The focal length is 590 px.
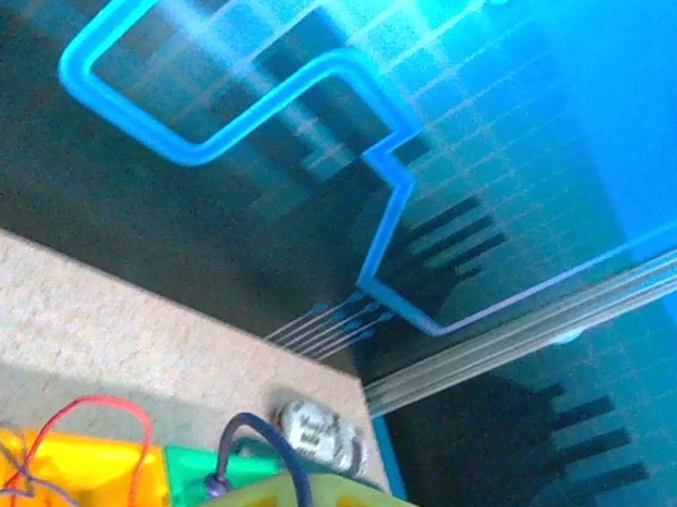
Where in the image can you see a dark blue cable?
(295,467)

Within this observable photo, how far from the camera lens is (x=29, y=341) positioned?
409 mm

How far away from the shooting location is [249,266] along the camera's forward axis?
0.566m

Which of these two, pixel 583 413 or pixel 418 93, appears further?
pixel 583 413

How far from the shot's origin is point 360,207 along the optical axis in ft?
1.762

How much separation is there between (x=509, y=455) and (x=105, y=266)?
576 mm

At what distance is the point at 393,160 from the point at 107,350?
0.944 feet

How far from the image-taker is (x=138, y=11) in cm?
33.8

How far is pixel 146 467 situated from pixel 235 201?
0.746 feet

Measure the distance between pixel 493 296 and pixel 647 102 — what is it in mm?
301

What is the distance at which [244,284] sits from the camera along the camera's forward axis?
588mm

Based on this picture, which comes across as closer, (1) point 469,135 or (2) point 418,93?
(2) point 418,93

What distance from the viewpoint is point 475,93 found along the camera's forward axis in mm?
462

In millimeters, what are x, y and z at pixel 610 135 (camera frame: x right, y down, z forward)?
(242, -105, 544)

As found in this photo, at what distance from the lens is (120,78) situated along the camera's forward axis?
1.206 ft

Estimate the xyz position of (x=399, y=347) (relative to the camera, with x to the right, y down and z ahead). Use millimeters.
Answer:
(83, 131, 810)

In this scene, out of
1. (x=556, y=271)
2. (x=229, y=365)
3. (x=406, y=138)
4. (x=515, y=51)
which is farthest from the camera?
(x=556, y=271)

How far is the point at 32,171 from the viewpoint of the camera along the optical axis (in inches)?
15.91
